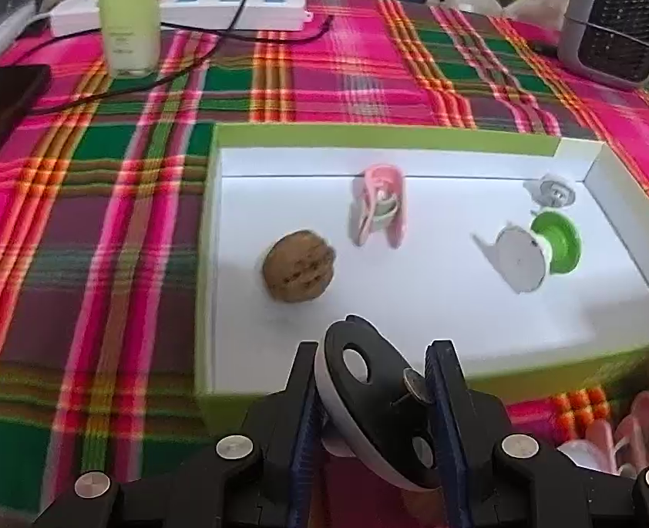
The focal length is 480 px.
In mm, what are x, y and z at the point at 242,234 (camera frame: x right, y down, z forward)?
(-40, -14, 228)

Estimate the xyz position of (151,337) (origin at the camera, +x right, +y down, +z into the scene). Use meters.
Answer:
(-0.072, 0.031, 0.188)

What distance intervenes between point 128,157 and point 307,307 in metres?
0.147

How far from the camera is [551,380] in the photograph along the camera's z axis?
0.165m

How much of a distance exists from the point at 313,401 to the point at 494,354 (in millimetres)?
127

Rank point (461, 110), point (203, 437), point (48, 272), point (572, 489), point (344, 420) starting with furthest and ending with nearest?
point (461, 110), point (48, 272), point (203, 437), point (344, 420), point (572, 489)

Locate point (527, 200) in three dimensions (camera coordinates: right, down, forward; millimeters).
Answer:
(121, -37, 264)

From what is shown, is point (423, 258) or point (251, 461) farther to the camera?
point (423, 258)

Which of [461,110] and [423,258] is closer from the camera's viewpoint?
[423,258]

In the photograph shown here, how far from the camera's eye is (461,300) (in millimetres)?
213

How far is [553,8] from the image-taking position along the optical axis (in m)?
0.510

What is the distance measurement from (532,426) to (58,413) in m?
0.191

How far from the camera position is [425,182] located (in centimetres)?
26.4

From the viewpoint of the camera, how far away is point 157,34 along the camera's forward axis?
315 mm

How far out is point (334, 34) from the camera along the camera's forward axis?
0.400 meters

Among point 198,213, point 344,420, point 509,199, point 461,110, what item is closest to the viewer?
point 344,420

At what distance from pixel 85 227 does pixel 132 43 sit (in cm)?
15.8

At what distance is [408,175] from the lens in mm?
265

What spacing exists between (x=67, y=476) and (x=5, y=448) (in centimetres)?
3.1

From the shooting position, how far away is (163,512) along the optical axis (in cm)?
7.0

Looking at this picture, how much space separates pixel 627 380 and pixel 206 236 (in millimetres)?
201

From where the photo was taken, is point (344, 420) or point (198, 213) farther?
point (198, 213)

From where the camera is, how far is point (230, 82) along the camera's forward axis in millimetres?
322
